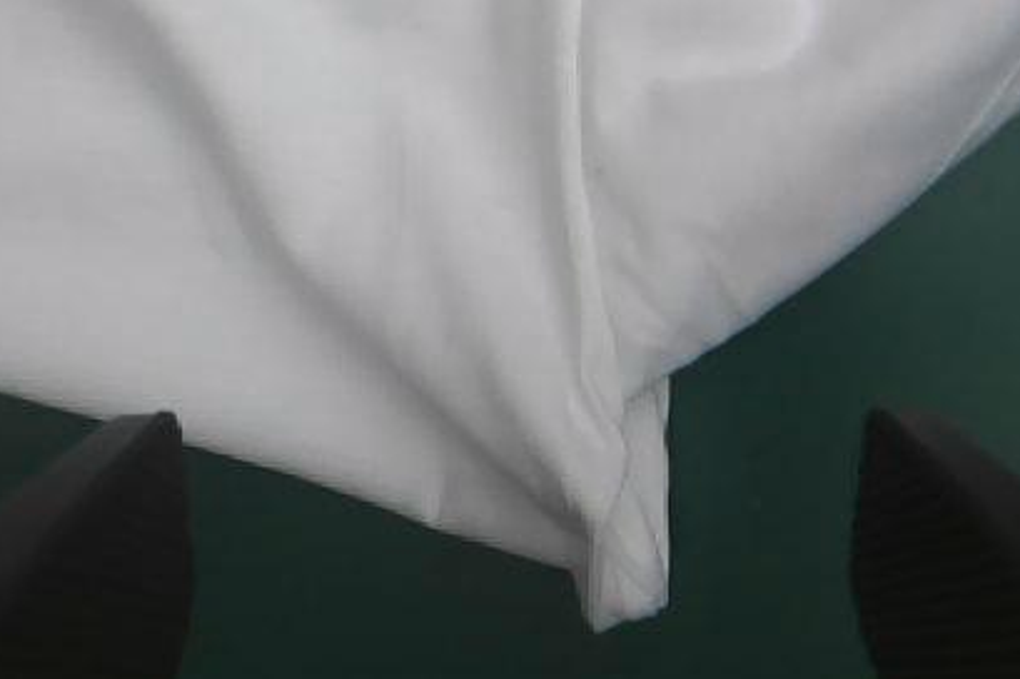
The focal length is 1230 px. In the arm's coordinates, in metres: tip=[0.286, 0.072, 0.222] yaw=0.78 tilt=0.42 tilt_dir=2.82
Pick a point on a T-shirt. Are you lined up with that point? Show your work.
T-shirt: at (327, 11)
Where the gripper would land: (634, 335)
Error right in the image ~ -0.069 m
Error up in the image ~ 0.068 m
Image right, in the arm's axes = (cos(yaw), sin(yaw)) = (cos(0.78), sin(0.78)) = (0.711, 0.703)
Image up, in the arm's axes = (-sin(yaw), cos(yaw)) = (-0.703, 0.711)
Move = error right * image right + error up * image up = -0.069 * (0.711, 0.703) + 0.068 * (-0.703, 0.711) = (-0.097, 0.000) m
Goal = tip + move = (0.286, 0.072) + (-0.097, 0.000) = (0.189, 0.072) m
Length of the move = sqrt((-0.097)**2 + 0.000**2) = 0.097 m
Lined up (within 0.02 m)? 0.097 >= 0.02, so no
